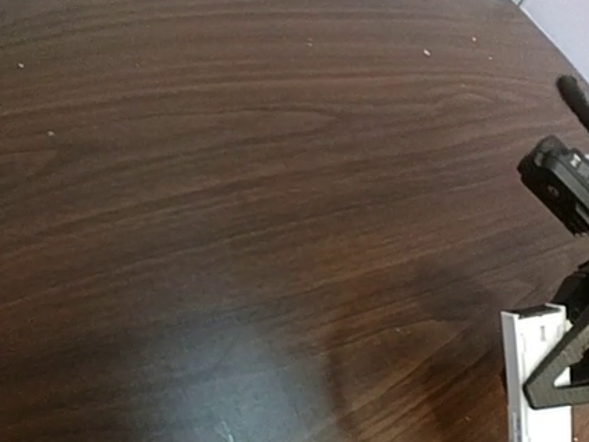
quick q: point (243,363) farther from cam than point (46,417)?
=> Yep
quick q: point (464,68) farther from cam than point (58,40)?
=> Yep
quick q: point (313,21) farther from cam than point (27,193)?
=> Yep
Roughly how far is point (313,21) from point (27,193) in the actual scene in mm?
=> 315
